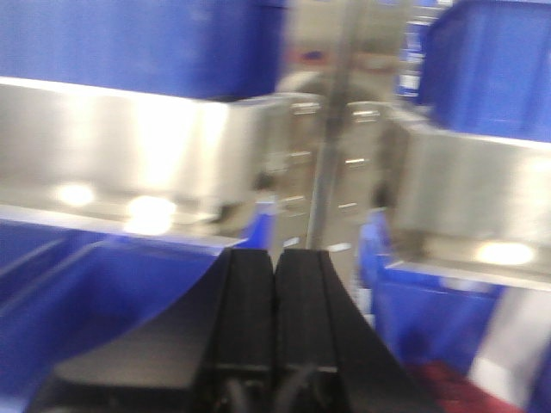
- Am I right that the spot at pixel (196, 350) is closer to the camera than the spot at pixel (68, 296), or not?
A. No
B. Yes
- B
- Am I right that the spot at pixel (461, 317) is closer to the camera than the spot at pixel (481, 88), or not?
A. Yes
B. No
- B
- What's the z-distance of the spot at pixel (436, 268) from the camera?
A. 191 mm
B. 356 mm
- B
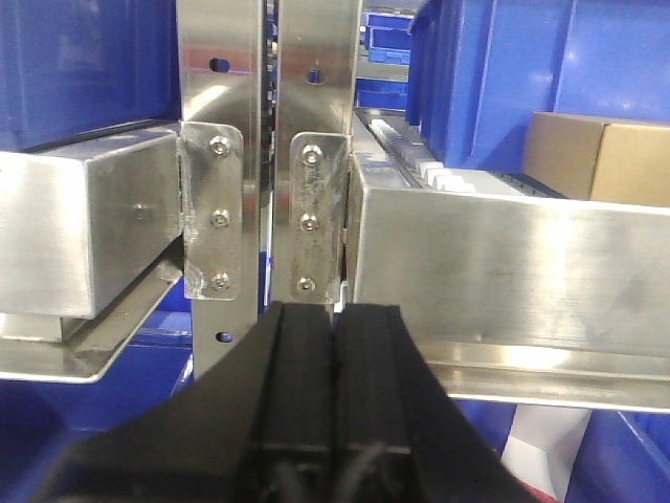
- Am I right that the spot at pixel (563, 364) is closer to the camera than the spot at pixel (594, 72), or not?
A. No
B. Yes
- B
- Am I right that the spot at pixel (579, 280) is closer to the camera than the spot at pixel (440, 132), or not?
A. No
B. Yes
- B
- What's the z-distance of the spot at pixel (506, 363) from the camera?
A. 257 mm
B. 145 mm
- A
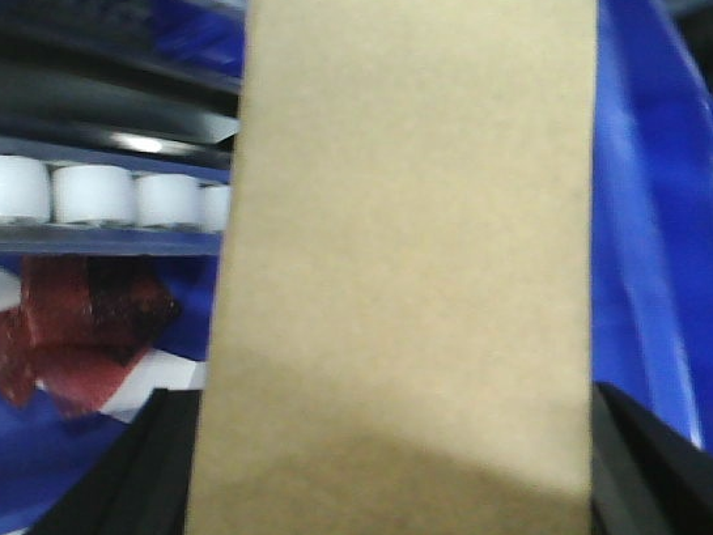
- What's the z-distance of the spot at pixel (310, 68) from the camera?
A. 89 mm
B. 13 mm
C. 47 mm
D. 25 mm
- A
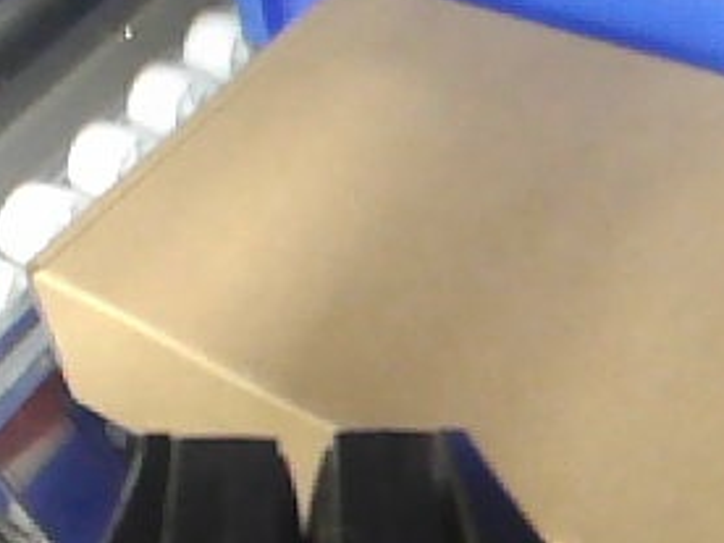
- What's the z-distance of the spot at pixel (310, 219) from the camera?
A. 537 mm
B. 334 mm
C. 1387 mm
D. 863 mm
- B
